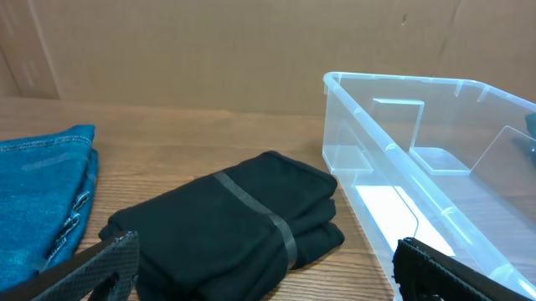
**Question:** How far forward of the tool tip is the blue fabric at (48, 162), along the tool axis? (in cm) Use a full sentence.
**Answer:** Depth-wise, along the approach, the blue fabric at (48, 162) lies in front of the fingers by 21.5 cm.

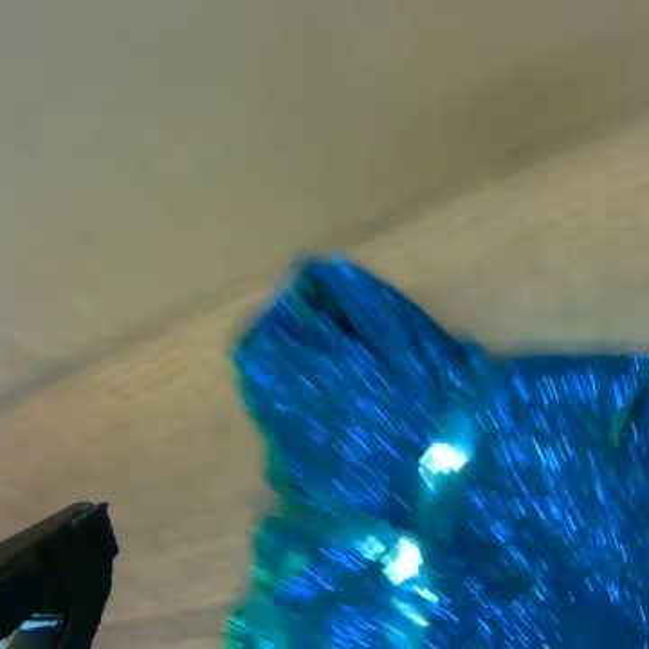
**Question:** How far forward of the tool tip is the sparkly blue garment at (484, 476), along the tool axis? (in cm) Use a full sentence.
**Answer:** Depth-wise, along the approach, the sparkly blue garment at (484, 476) lies in front of the fingers by 7.1 cm.

